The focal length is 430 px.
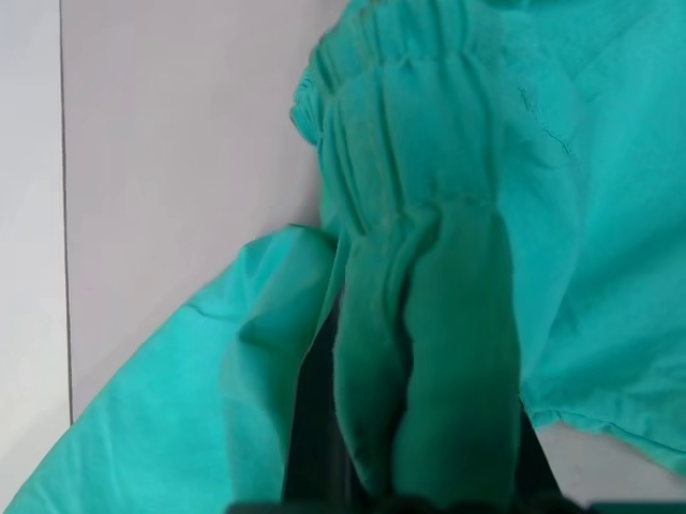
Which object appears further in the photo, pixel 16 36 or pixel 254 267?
pixel 16 36

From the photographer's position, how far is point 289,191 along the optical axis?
0.189 m

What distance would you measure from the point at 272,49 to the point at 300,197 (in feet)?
0.265

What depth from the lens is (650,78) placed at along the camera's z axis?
135 mm

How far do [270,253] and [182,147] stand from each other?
93 millimetres

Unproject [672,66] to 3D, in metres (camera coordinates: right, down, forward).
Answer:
(0.109, -0.063, 0.135)

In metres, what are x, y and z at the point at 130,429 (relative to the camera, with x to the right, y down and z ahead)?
(-0.083, 0.068, 0.165)

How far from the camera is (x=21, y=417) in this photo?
19.1cm

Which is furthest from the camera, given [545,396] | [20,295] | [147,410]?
[20,295]

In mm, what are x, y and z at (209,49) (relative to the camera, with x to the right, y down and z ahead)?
(-67, -107, 214)

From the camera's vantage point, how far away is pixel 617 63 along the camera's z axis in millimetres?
135

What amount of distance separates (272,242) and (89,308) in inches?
4.20

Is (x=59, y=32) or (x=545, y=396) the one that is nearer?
(x=545, y=396)

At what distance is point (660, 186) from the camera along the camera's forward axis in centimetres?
13.2

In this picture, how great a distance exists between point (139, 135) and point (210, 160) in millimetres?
43

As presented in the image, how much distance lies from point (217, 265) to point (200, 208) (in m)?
0.029

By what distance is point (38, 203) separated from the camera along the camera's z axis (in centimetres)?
21.1

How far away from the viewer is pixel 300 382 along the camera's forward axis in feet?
0.222

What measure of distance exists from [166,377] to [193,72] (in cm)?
15.0

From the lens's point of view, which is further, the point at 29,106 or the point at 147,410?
the point at 29,106

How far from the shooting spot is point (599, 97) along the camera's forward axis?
5.27 inches

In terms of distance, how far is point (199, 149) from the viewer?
202 mm

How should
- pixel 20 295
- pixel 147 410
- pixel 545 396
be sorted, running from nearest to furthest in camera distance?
pixel 545 396, pixel 147 410, pixel 20 295
